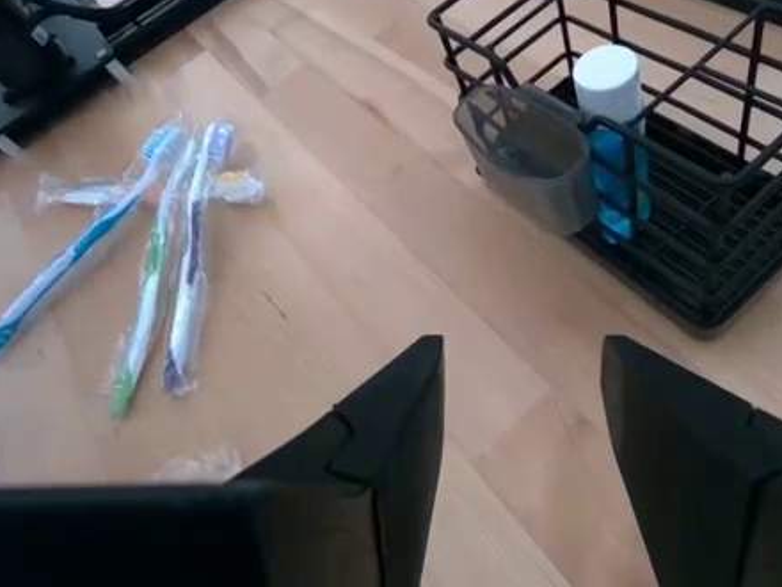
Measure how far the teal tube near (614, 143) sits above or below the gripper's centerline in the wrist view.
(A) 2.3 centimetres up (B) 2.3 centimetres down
A
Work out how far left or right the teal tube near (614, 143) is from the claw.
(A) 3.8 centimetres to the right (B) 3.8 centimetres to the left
A
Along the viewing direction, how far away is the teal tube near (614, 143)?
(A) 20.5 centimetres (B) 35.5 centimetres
A
